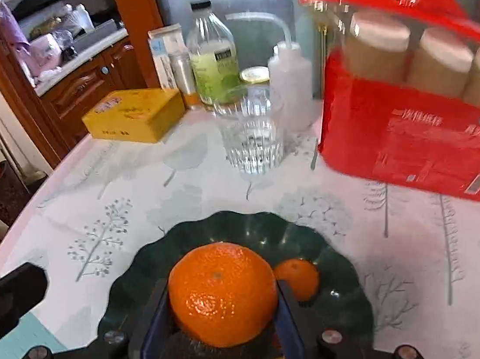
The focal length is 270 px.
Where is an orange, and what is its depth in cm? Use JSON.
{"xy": [221, 287], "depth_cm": 9.8}
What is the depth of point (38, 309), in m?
0.270
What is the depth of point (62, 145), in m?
1.060
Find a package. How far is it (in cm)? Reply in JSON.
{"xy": [144, 114], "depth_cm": 39.4}
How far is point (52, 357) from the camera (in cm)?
6.5
